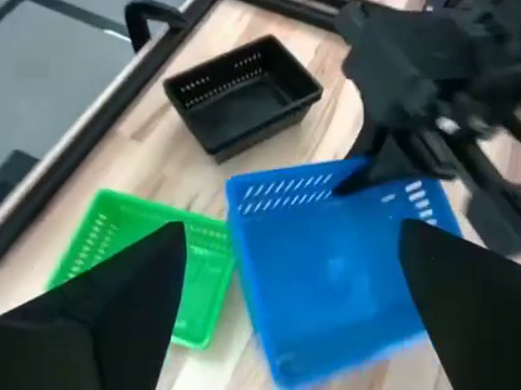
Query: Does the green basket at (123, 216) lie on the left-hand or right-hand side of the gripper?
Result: From what I can see, left.
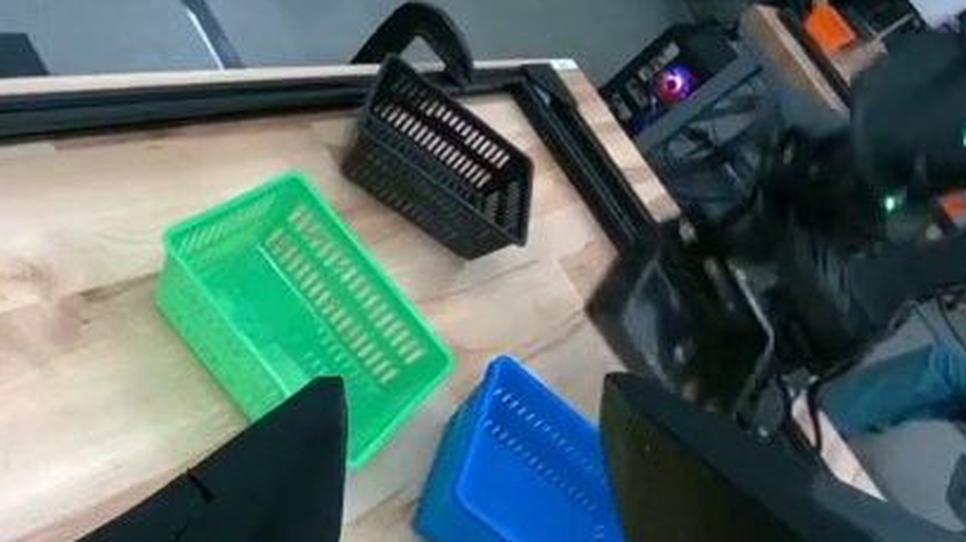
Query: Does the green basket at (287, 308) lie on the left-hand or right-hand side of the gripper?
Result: From what I can see, left.
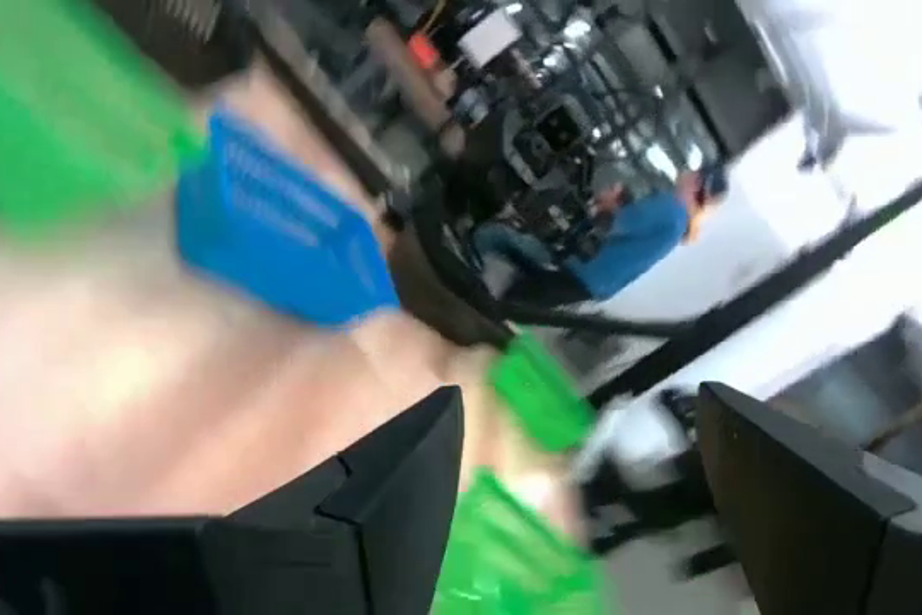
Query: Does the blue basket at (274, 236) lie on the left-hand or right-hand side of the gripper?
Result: From what I can see, left.
